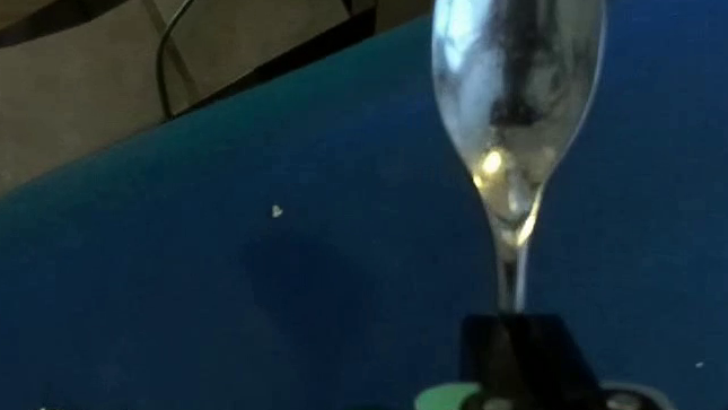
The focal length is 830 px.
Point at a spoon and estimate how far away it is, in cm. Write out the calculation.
Location: (518, 40)
Edge pixels: (436, 101), (593, 101)
Apparent size = 593 − 436 = 157 px
Physical size ≈ 3.2 cm
Depth = focal length × physical size / apparent size = 830 × 3.2 / 157 = 16.9 cm
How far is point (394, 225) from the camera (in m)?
0.268
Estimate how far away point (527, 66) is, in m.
0.163
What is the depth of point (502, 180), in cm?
17.1
